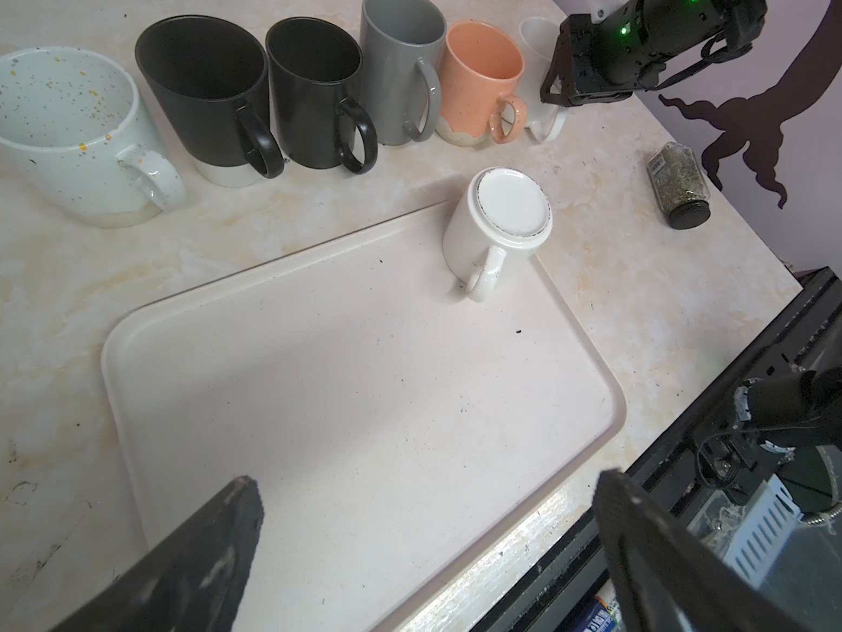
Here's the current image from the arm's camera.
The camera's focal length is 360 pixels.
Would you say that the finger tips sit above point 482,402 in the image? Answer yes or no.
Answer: No
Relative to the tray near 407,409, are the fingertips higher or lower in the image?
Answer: Lower
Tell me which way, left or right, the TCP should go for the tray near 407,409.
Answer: Left
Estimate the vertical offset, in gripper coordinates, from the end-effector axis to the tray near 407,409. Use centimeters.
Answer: 13.2 centimeters down
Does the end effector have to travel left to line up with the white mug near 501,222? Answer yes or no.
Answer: No
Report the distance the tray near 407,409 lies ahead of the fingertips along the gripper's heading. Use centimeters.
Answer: 17.1 centimeters
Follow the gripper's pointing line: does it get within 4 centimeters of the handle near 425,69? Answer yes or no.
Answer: No
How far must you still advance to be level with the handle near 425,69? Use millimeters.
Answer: 320 millimeters
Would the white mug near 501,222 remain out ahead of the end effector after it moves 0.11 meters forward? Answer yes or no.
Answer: Yes
